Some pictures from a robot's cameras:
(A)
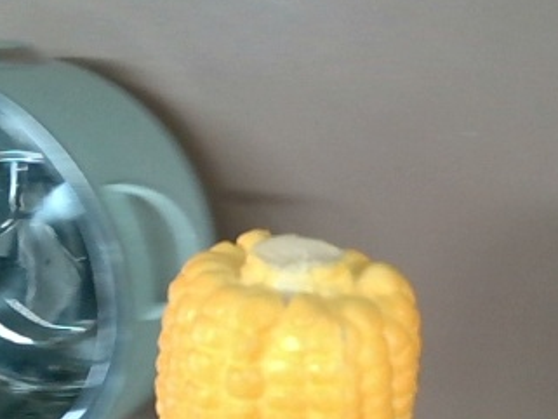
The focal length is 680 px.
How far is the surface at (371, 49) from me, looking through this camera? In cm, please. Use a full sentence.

From where the picture was taken, the surface at (371, 49) is about 41.6 centimetres away.

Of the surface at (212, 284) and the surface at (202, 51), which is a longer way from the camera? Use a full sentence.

Between the surface at (212, 284) and the surface at (202, 51), the more distant from the lens is the surface at (202, 51).

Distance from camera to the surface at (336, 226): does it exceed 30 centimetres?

yep

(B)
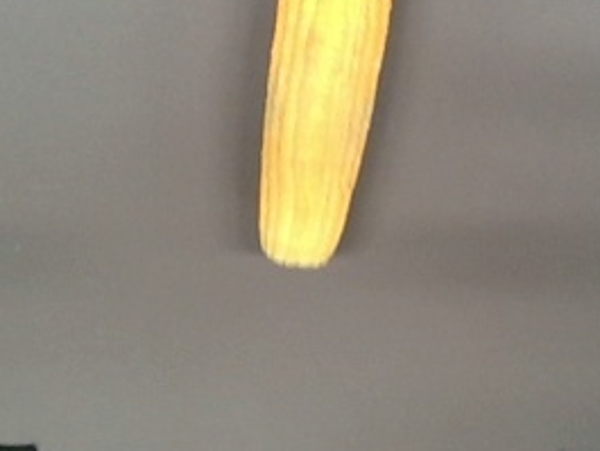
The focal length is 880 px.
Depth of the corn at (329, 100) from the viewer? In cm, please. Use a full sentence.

The camera is separated from the corn at (329, 100) by 38.9 centimetres.

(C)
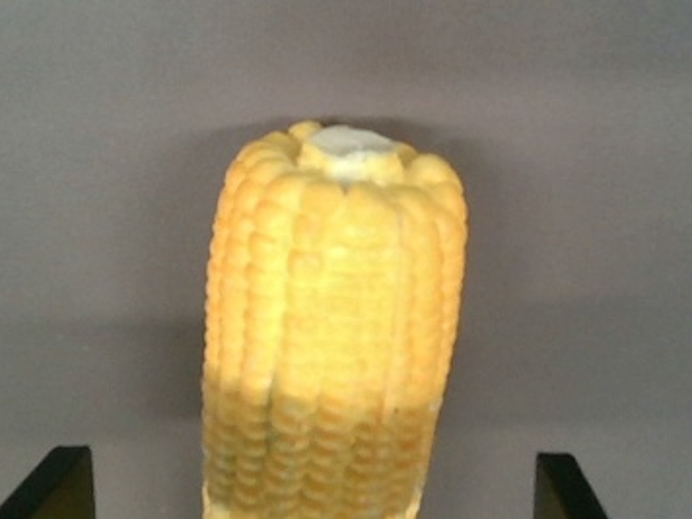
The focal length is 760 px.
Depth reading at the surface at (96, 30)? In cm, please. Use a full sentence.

Seen from the camera, the surface at (96, 30) lies at a depth of 15.8 centimetres.

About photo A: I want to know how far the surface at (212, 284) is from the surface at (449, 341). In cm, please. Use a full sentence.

The surface at (449, 341) lies at a distance from the surface at (212, 284) of about 33.7 centimetres.

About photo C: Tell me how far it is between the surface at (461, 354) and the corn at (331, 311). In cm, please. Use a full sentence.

The actual distance between the surface at (461, 354) and the corn at (331, 311) is close to 6.6 centimetres.

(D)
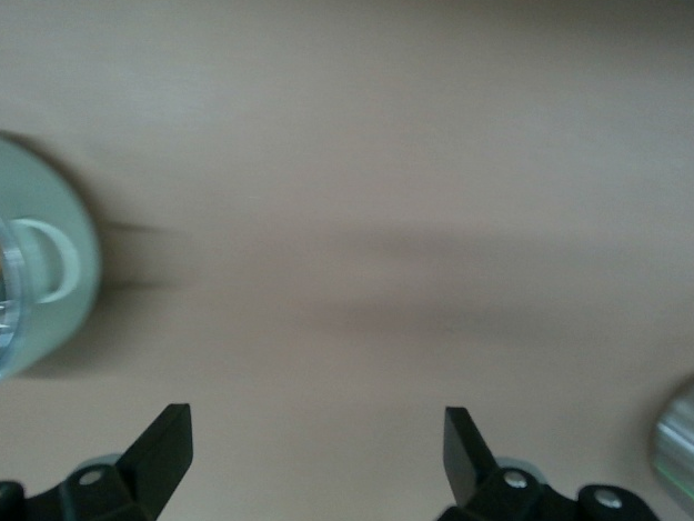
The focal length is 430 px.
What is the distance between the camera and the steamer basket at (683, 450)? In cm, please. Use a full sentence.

The steamer basket at (683, 450) has a depth from the camera of 52.5 centimetres.

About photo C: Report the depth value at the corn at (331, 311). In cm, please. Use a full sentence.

The distance from the camera to the corn at (331, 311) is 13.4 centimetres.

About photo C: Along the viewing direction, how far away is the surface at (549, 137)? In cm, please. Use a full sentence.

The camera is separated from the surface at (549, 137) by 16.5 centimetres.

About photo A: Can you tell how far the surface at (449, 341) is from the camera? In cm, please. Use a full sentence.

Measured from the camera, the surface at (449, 341) is 42.9 centimetres away.

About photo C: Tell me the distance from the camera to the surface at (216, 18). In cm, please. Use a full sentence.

The camera sees the surface at (216, 18) at a depth of 15.6 centimetres.

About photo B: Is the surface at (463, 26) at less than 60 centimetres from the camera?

yep

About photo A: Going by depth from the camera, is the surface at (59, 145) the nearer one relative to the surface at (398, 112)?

yep

